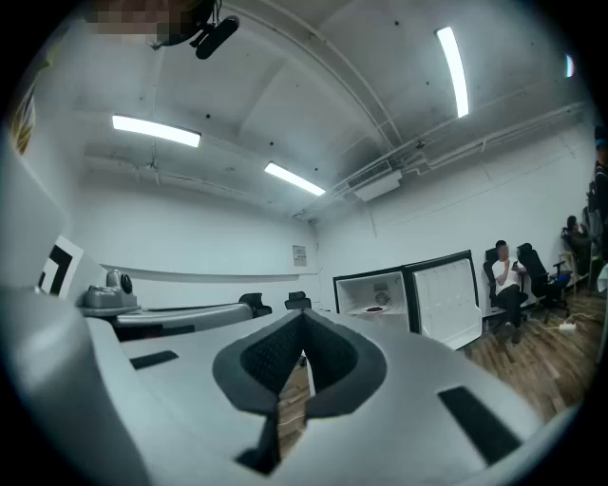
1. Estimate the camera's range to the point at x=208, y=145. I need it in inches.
About 70.0 inches from the camera.
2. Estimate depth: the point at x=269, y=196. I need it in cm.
307.0 centimeters.
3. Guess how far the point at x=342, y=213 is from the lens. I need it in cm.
370.7 centimeters, roughly.
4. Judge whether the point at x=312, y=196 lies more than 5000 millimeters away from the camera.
no
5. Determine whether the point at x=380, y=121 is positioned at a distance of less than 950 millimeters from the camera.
no
